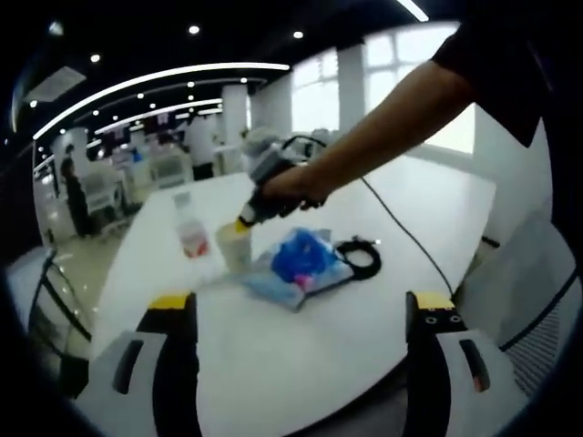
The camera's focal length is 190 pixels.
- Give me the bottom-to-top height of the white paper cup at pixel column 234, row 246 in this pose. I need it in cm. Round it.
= 8
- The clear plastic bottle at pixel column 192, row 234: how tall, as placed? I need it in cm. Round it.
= 17
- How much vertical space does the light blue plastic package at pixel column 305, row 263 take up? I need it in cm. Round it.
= 5
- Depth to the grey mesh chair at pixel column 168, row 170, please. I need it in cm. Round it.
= 202
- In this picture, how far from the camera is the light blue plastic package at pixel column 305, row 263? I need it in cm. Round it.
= 34
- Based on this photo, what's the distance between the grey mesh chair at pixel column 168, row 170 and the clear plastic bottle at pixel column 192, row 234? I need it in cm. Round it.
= 237
